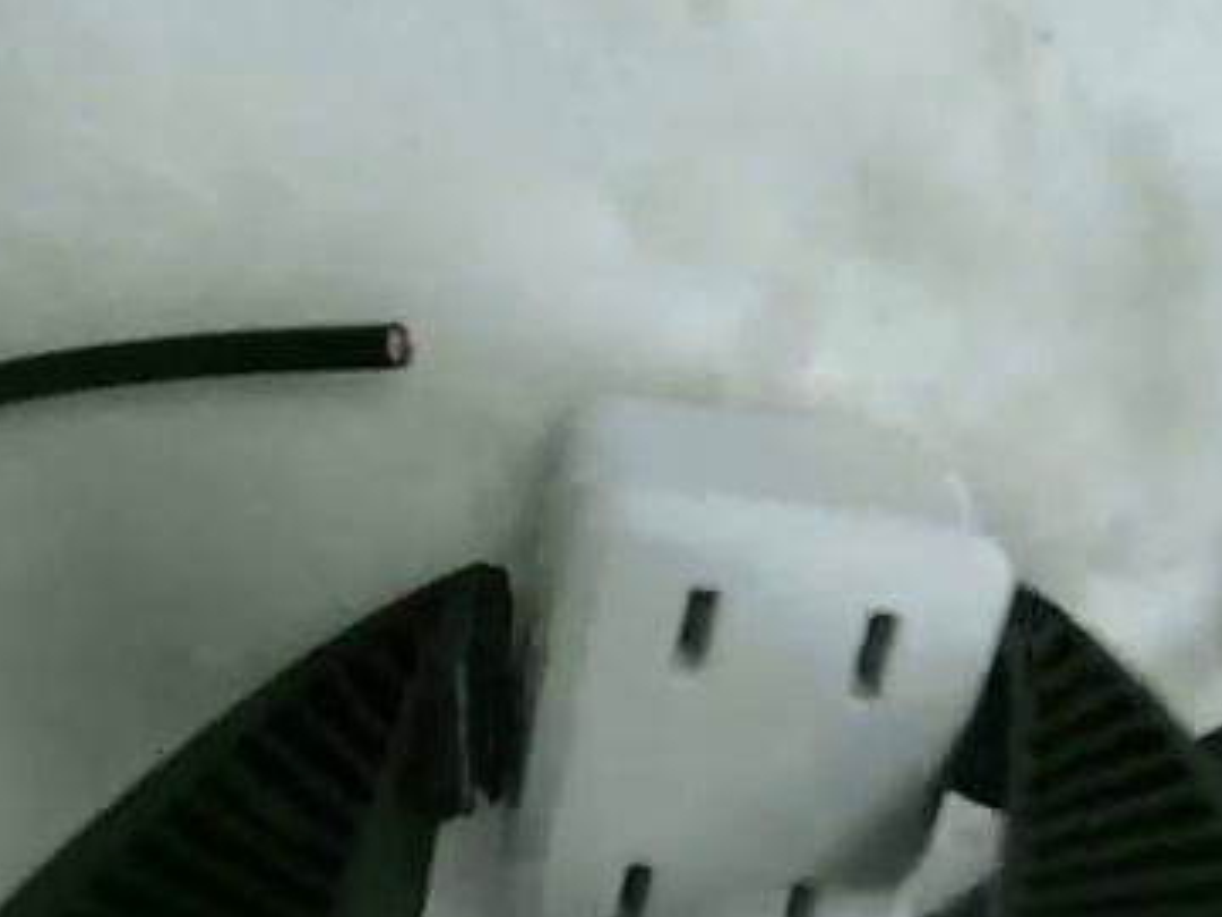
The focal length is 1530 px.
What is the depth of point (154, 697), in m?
0.14
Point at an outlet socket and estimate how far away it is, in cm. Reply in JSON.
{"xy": [751, 803], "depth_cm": 11.7}
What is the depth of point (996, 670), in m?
0.12
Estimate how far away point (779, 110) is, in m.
0.12
